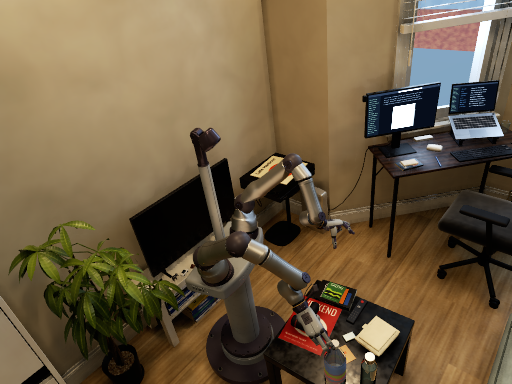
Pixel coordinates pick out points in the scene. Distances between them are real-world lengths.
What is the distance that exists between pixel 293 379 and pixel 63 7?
226.1 centimetres

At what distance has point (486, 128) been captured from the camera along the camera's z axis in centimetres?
261.9

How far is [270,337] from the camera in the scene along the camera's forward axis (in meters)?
2.303

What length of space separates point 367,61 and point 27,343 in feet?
7.934

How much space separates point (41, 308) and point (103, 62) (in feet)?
4.389

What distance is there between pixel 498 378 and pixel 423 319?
2.562ft

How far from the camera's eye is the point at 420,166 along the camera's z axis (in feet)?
8.188

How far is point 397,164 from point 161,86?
1595mm

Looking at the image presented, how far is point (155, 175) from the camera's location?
2.343 m

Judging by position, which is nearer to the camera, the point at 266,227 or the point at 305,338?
the point at 305,338

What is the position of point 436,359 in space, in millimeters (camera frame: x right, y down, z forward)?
(1051, 975, 2198)

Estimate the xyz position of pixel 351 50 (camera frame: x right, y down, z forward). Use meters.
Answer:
(0.626, -0.927, 2.472)

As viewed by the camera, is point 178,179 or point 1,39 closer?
point 1,39

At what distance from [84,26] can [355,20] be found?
62.22 inches

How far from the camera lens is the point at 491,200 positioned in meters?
2.539

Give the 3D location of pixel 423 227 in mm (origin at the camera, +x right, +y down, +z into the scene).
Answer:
(1387, 294, 3126)

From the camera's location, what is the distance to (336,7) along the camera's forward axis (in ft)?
7.602

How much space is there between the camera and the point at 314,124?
9.282 feet

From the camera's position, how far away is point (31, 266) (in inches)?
61.25

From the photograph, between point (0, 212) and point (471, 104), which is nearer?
point (0, 212)

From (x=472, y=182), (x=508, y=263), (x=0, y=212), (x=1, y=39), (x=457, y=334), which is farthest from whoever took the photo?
(x=472, y=182)

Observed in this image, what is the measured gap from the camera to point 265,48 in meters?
2.767

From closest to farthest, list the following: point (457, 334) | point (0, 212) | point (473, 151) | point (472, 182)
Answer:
point (0, 212)
point (457, 334)
point (473, 151)
point (472, 182)
